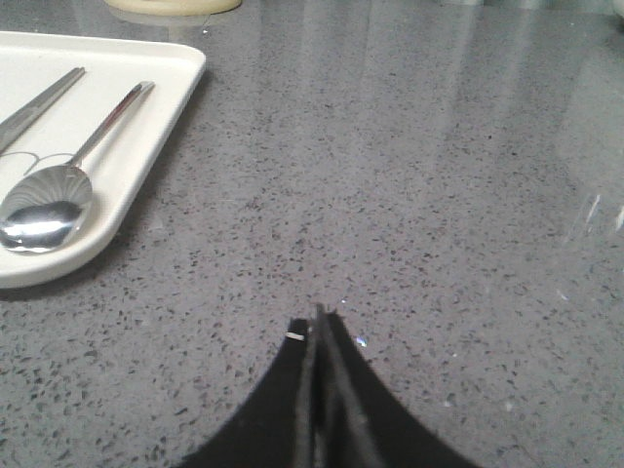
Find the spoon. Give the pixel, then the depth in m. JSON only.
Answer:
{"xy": [49, 210], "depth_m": 0.204}

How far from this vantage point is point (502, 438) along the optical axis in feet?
0.476

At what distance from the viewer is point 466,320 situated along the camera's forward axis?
0.597 feet

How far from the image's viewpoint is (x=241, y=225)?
220mm

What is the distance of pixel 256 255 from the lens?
20.4 centimetres

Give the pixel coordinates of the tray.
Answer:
(146, 147)

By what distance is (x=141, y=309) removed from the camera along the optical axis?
0.176 m

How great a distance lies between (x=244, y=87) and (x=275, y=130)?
7.2cm

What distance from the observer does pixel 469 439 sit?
0.144 metres

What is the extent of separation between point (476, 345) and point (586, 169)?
0.555 feet

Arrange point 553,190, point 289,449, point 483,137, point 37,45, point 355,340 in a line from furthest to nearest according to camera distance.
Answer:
point 37,45 > point 483,137 > point 553,190 > point 355,340 > point 289,449

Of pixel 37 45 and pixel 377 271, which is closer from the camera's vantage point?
pixel 377 271

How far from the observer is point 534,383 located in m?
0.161

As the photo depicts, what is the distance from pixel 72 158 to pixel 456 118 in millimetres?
242

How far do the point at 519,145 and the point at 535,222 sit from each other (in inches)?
3.36

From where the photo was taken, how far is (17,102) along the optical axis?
30.4 cm

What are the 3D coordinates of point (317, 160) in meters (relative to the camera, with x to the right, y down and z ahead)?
(0.005, -0.036, 0.273)

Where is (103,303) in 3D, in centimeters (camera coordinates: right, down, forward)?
(-7.5, 3.0, 17.8)

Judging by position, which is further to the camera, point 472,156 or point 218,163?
point 472,156
